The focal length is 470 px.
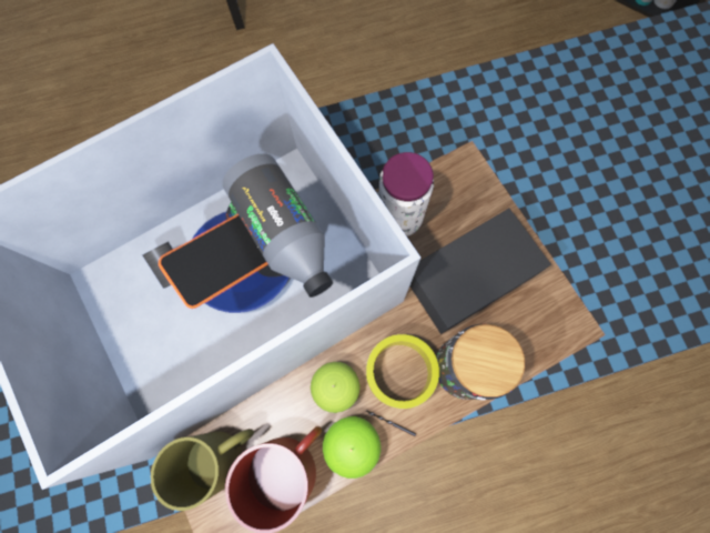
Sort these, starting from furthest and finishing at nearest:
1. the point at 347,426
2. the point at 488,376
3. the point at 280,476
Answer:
1. the point at 280,476
2. the point at 347,426
3. the point at 488,376

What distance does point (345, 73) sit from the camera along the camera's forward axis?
5.460 ft

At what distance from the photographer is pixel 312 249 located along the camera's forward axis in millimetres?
489

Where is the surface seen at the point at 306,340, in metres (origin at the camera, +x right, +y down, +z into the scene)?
(-0.052, 0.080, 0.512)

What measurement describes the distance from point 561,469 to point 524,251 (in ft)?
3.132

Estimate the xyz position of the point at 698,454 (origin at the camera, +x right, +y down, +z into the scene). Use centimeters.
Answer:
(94.9, 52.0, 130.9)

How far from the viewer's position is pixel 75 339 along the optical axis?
1.989 ft

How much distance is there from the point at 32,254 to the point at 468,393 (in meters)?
0.572

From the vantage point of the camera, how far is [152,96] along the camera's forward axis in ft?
5.432

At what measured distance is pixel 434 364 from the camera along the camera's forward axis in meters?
0.608

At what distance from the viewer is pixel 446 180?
72.9 cm

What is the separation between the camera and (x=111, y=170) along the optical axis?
1.836 feet

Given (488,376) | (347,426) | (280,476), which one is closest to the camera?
(488,376)

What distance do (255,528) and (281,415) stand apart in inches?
5.87

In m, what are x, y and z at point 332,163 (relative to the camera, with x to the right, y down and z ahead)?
(-0.027, -0.123, 0.567)

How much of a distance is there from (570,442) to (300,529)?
783 mm

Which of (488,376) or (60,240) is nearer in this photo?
(488,376)

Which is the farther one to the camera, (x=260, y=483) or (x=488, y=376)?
(x=260, y=483)

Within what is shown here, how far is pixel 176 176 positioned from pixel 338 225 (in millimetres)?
235

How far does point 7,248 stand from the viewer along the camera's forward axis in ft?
1.884

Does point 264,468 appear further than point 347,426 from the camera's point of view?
Yes

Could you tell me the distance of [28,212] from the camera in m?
0.544

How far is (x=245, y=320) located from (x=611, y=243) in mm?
546
